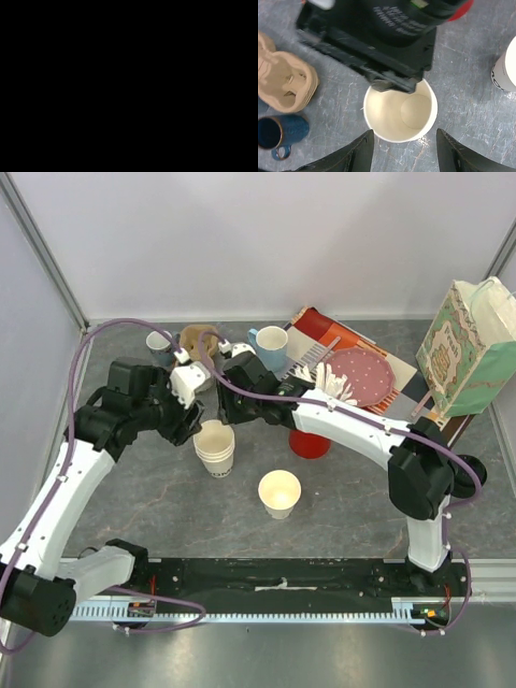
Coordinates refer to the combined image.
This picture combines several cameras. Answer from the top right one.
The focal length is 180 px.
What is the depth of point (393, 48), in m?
0.126
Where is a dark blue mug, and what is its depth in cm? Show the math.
Location: (274, 133)
Edges: (283, 115), (283, 160)
Size in pixels = 160 - 115 = 45 px
True size ~ 8.7 cm
Distance from the camera = focal length * true size / size in pixels = 180 * 8.7 / 45 = 34.8 cm
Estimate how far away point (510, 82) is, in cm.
23.3
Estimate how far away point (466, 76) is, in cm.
34.0
